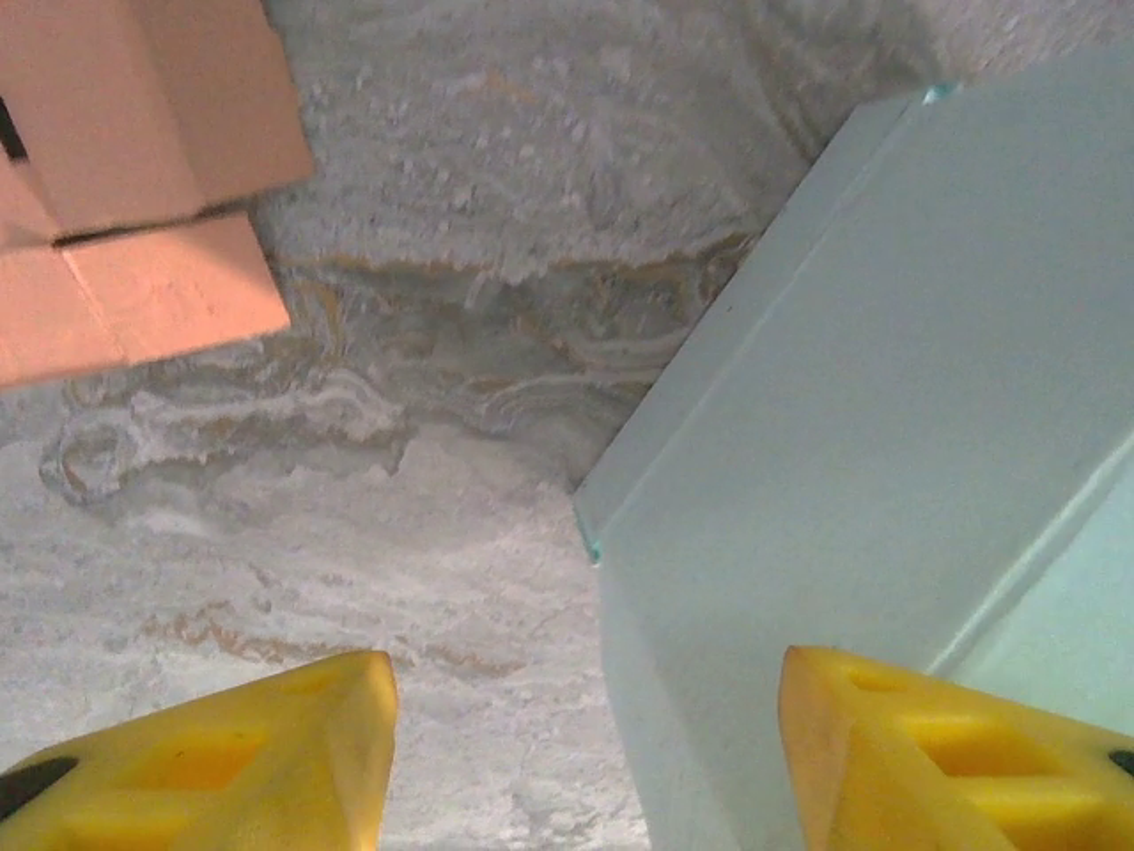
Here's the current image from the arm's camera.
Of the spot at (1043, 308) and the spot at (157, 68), the spot at (1043, 308) is higher.
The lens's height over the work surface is 21 cm.
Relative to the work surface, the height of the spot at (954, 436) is 12 cm.
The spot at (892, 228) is 6 cm above the work surface.
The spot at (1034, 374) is 12 cm above the work surface.
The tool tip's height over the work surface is 14 cm.
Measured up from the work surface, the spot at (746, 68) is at 0 cm.
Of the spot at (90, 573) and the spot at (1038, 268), the spot at (1038, 268) is higher.
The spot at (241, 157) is 2 cm above the work surface.
